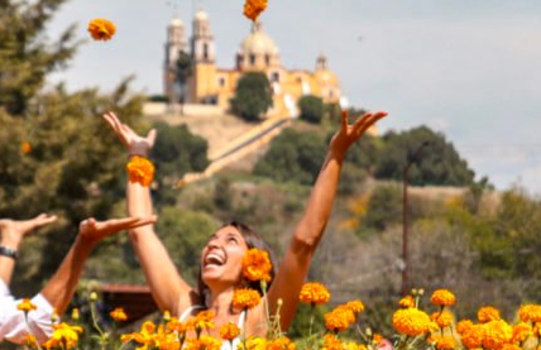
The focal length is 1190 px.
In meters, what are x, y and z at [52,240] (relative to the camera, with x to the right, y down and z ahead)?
(-3.82, 1.15, 20.78)

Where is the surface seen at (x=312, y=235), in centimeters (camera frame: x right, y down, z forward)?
(12, 18, 349)

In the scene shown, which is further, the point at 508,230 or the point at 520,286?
the point at 508,230

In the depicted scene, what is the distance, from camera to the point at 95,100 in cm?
2199

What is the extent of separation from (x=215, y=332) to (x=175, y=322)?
65 centimetres

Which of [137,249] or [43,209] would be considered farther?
[43,209]

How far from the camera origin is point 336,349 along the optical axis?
279cm

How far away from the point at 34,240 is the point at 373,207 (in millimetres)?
58310

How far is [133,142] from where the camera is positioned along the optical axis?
4.11m

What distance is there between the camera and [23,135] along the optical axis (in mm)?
20197

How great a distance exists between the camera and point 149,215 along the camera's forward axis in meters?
4.01

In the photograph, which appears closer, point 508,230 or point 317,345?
point 317,345

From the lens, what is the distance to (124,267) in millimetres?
47638

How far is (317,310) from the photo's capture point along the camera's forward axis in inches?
660

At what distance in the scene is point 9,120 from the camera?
65.8ft

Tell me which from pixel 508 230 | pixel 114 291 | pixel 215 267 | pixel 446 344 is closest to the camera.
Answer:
pixel 446 344

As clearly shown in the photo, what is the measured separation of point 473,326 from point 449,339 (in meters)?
0.24

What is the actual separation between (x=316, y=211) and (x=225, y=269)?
0.35 m

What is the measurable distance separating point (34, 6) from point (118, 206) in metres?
4.19

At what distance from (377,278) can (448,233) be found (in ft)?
23.1

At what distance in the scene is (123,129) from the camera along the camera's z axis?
4283 millimetres

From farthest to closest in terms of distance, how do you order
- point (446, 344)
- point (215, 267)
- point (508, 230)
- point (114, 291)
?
1. point (508, 230)
2. point (114, 291)
3. point (215, 267)
4. point (446, 344)

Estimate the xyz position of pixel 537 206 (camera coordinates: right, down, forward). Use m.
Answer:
(9.01, 1.07, 39.88)
